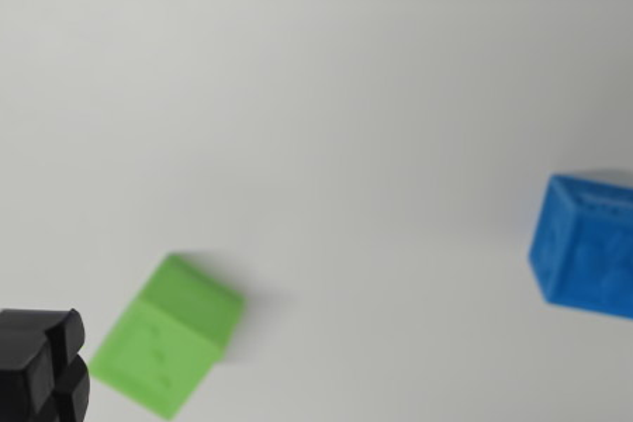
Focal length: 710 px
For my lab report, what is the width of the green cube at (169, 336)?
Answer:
54 mm
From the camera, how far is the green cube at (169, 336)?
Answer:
379 mm
